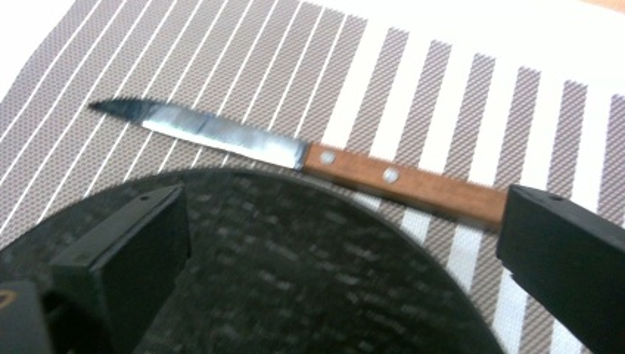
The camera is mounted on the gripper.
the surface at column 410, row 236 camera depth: 11.2cm
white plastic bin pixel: not in this picture
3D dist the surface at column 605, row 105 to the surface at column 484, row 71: 5.9cm
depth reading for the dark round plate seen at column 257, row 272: 11.7cm
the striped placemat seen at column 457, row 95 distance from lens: 15.5cm
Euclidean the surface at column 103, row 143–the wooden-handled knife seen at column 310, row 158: 9.7cm
